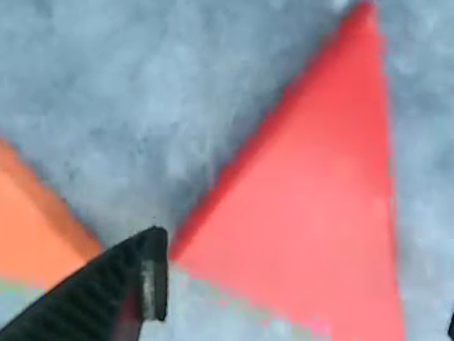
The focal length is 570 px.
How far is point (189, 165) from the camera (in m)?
0.121
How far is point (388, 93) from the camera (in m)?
0.109
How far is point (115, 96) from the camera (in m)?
0.114
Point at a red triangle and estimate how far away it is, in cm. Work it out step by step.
Position in the image: (292, 233)
Edges: (205, 199), (392, 185)
Size in pixels = √((392 - 205)² + (199 - 185)²) = 188 px
Actual size ≈ 3.8 cm
Distance = focal length · actual size / size in pixels = 570 · 3.8 / 188 = 11.5 cm
